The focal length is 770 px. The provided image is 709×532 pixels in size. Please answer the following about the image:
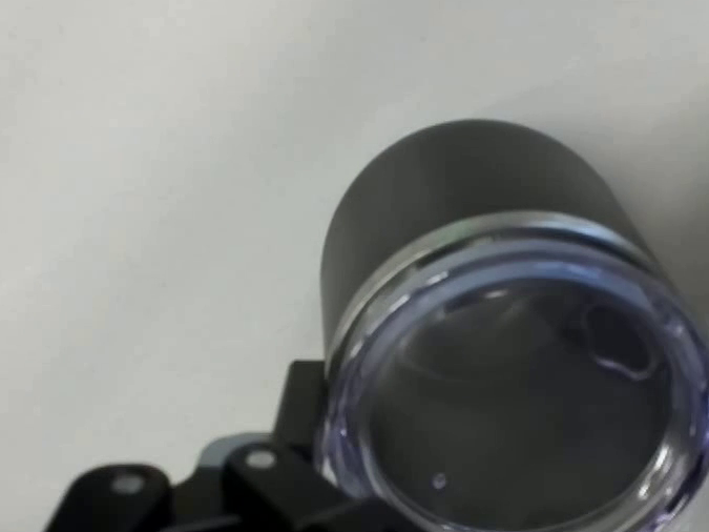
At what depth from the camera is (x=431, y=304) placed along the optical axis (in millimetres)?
147

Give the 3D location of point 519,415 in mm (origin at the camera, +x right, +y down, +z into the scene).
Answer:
(35, 32, 161)

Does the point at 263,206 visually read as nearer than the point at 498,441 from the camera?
No

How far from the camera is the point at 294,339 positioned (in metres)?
0.279

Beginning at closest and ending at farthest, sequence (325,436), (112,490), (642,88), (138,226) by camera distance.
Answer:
(112,490) → (325,436) → (642,88) → (138,226)

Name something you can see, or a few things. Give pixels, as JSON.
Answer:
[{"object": "clear lid", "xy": [523, 388]}]

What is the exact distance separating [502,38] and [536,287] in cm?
12.0

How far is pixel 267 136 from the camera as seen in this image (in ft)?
0.835

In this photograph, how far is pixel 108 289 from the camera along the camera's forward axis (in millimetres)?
275

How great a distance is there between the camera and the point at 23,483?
30.6 centimetres

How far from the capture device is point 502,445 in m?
0.162

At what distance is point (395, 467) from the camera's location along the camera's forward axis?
0.162 metres

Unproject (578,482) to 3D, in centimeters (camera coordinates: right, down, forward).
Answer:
(4.8, 4.7, 16.3)

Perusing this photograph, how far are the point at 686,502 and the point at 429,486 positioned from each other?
0.054m

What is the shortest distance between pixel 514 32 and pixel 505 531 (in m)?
0.151

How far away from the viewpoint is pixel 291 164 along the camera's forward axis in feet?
0.844

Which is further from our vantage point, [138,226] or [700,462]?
[138,226]

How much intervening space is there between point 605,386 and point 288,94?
0.465 feet
